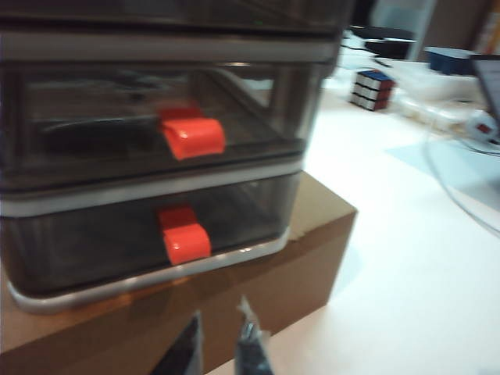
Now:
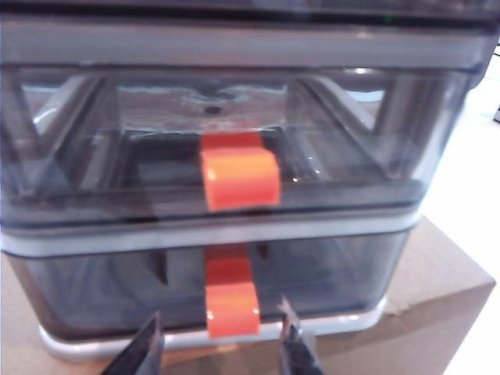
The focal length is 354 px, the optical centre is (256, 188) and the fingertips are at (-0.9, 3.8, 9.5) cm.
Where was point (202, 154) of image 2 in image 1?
[163, 123]
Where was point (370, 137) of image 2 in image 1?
[268, 111]
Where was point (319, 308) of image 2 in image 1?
[244, 241]
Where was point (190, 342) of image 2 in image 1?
[151, 280]
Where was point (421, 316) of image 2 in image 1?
[313, 239]
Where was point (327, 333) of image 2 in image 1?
[252, 258]
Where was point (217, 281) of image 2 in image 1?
[171, 225]
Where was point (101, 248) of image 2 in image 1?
[84, 204]
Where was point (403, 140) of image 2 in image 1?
[288, 112]
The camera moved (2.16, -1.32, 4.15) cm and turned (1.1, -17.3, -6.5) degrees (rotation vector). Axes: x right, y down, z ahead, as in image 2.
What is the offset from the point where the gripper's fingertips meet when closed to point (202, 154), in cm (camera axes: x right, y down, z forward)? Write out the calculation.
In image 1: (163, 123)
Lens distortion: small
Corrected for the turn = (163, 123) rotated by (-1.1, 17.3, 6.5) degrees = (279, 128)
Shift in x = 279 - 202 = 77 px
Pixels from centre = 279 - 256 = 23 px
Depth = (focal length * move right - pixels from centre * move ahead) / shift = (354 * 2.16 - 23 * 4.15) / 77 = (764.64 - 95.45) / 77 = 669.19 / 77 = 8.7 cm
Right of the camera = (x - centre x) * depth / focal length = (202 - 256) * 8.7 / 354 = -1.3 cm
Down from the camera = (y - centre y) * depth / focal length = (154 - 188) * 8.7 / 354 = -0.8 cm
From the fingertips = (right, down, depth) - fingertips = (-1.3, -0.8, 8.7) - (-0.9, 3.8, 9.5) = (-0.4, -4.6, -0.8) cm
Would closing now pinch that exact spot? no
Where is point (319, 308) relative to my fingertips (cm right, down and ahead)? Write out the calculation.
In image 1: (244, 241)
Lens distortion: small
Corrected for the turn = (244, 241) rotated by (-1.1, 17.3, 6.5) degrees = (346, 254)
Shift in y = 254 - 308 = -54 px
Pixels from centre = 254 - 188 = 66 px
Depth = (focal length * move down - pixels from centre * move ahead) / shift = (354 * (-1.32) - 66 * 4.15) / (-54) = (-467.28 - 273.9) / (-54) = -741.18 / (-54) = 13.7 cm
Right of the camera = (x - centre x) * depth / focal length = (319 - 256) * 13.7 / 354 = 2.4 cm
Down from the camera = (y - centre y) * depth / focal length = (308 - 188) * 13.7 / 354 = 4.6 cm
From the fingertips = (right, down, depth) - fingertips = (2.4, 4.6, 13.7) - (-0.9, 3.8, 9.5) = (3.3, 0.8, 4.2) cm
Would closing now pinch that exact spot? no
